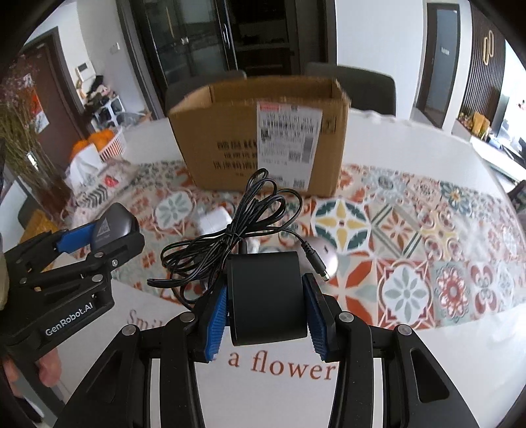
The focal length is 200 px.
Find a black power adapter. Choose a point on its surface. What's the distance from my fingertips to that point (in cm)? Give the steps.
Where the fingertips would meet: at (267, 282), depth ≈ 12.9 cm
Black power adapter: at (265, 285), depth ≈ 10.5 cm
Forward = object depth − fingertip depth = 10.5 − 12.9 = -2.4 cm
Right of the fingertips ≈ -0.1 cm
Down from the fingertips ≈ -0.5 cm
Straight-line distance = √(forward² + right² + down²) = √((-2.4)² + (-0.1)² + (-0.5)²) = 2.5 cm
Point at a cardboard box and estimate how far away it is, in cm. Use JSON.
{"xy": [214, 123], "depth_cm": 22.1}
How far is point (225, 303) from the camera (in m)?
0.098
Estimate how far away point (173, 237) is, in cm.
29.4
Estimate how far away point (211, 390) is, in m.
0.166
